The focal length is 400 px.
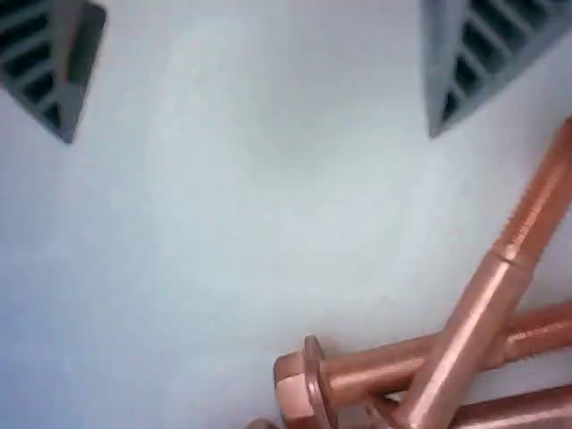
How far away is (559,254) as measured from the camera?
0.17 m

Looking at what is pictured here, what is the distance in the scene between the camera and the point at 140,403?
0.516 ft

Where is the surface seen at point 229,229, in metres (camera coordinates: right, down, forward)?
(-0.025, 0.007, 0.182)

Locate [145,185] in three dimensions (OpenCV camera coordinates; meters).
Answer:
(-0.066, -0.014, 0.190)

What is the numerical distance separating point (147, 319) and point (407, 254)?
114mm

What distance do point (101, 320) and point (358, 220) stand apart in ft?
0.39

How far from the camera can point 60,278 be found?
0.17 metres

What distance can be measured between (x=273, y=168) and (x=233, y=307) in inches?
2.62

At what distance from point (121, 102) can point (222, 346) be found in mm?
132

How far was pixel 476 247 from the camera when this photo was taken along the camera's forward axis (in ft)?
0.58

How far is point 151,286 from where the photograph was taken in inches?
6.83

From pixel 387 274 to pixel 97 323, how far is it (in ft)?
0.40

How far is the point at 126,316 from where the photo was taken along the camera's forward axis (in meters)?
0.17

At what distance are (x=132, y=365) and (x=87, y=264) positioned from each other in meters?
0.05

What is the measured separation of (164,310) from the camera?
0.17 m

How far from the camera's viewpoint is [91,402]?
158mm

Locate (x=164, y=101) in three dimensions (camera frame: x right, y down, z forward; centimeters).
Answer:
(-6.1, -5.7, 20.6)

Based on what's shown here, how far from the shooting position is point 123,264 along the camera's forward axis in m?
0.18
